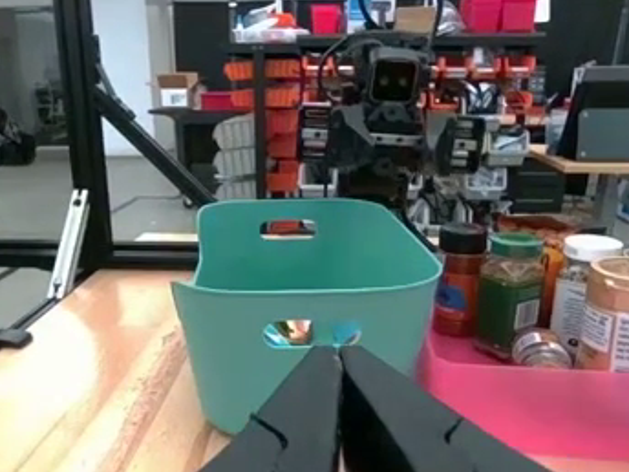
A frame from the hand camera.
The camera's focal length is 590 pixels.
sensor-to-bin at (311,300) distance (inches) = 14
the spot at (615,30) depth from viewpoint (inches) = 188
the spot at (430,70) observed depth (inches) = 24
distance from camera to the spot at (461,167) (inches) = 24
camera depth of the spot at (607,183) (inches) = 100
the bin at (311,300) ↔ the spot at (461,167) distance (inches) = 12
